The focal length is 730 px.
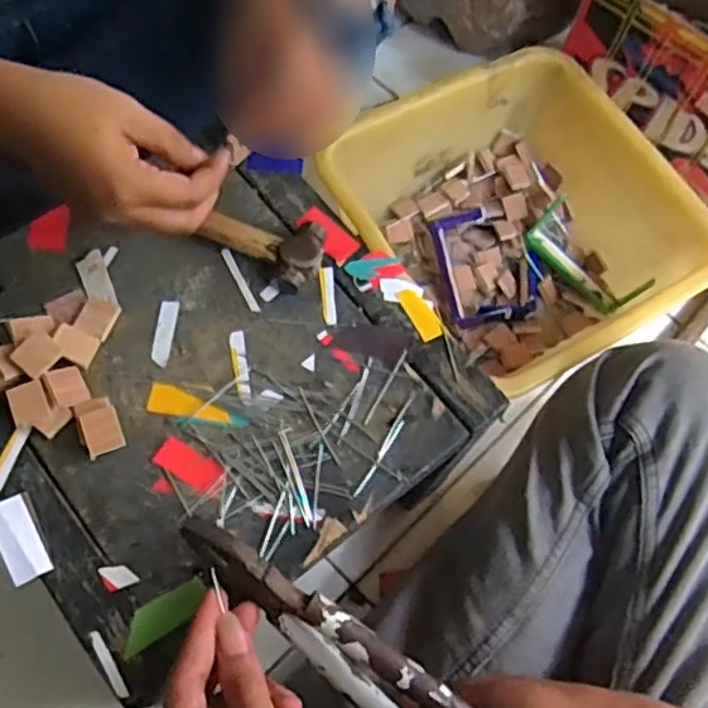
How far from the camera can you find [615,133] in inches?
25.58

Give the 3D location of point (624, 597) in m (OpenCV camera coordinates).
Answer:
(0.173, 0.157, 0.474)

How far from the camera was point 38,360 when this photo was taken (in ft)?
1.34

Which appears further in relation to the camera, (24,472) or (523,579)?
(523,579)

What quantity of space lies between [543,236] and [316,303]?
317 mm

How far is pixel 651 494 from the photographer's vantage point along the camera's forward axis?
48.0 cm

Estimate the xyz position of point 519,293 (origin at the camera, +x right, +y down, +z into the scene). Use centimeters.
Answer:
(15.4, -5.6, 69.5)

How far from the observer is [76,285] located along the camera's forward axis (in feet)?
1.46

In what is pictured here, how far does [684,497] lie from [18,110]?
0.45 m

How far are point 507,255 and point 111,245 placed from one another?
38.8cm

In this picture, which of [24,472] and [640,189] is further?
[640,189]

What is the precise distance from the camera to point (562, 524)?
0.50 meters

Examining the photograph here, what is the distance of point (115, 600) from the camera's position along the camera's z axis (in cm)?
37.4

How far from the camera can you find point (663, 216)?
0.65 metres

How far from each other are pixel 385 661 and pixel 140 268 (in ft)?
0.89

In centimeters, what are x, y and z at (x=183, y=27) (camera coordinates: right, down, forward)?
(-15.6, -29.8, 66.9)

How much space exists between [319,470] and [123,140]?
208 millimetres

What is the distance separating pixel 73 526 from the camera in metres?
0.39

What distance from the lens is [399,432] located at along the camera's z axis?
429 millimetres

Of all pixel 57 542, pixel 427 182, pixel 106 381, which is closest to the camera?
pixel 57 542

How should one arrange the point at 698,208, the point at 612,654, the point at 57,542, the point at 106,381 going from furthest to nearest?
the point at 698,208 > the point at 612,654 > the point at 106,381 > the point at 57,542

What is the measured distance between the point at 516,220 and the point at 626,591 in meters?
0.35

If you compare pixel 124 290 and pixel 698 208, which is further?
pixel 698 208
